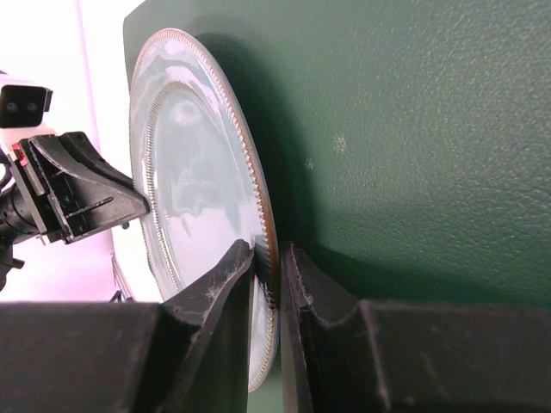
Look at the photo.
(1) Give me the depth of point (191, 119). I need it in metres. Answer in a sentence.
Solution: Point (191, 119) sits 0.201 m from the camera.
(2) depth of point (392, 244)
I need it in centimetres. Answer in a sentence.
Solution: Point (392, 244) sits 10.7 cm from the camera.
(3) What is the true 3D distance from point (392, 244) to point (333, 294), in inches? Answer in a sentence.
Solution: As the crow flies, point (392, 244) to point (333, 294) is 1.4 in.
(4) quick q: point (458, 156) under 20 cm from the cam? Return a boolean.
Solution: True
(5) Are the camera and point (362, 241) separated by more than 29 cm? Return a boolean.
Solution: False
